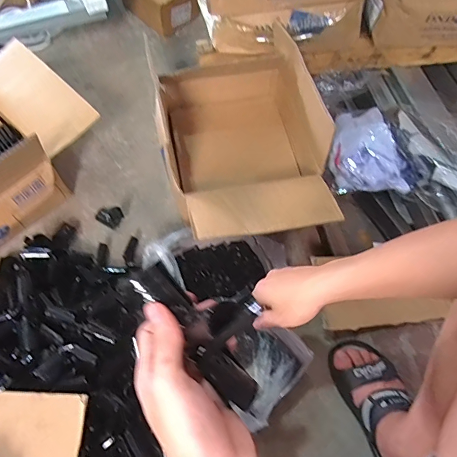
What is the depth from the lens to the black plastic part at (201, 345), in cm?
31.6
